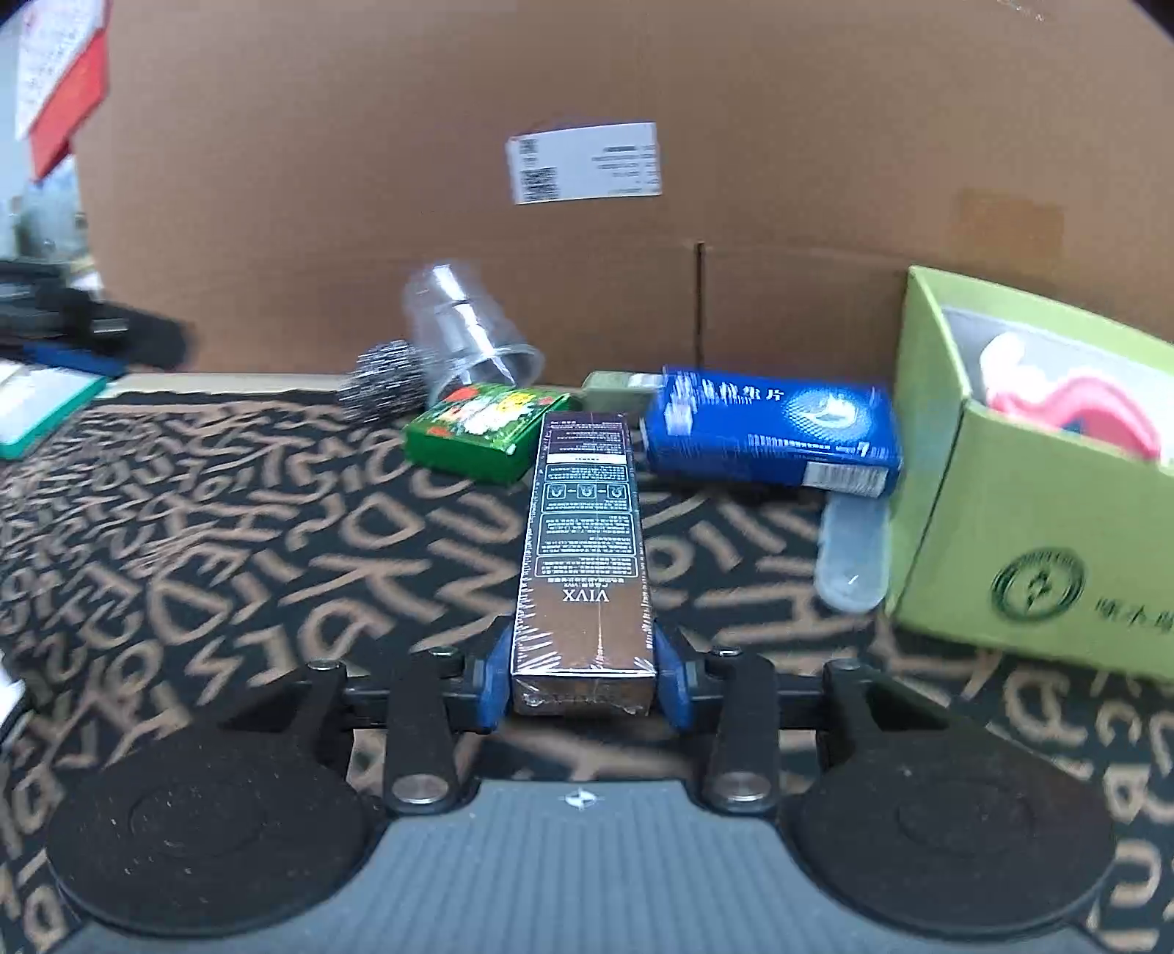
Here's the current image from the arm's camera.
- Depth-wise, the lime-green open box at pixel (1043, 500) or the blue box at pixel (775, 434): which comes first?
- Going with the lime-green open box.
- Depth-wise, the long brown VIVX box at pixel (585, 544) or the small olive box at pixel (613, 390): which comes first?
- Going with the long brown VIVX box.
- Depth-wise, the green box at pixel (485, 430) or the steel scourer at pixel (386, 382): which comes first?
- Going with the green box.
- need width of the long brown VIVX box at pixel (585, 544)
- Around 3.3 cm across.
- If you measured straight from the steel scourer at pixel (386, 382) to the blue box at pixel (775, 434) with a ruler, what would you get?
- Just about 20.7 cm.
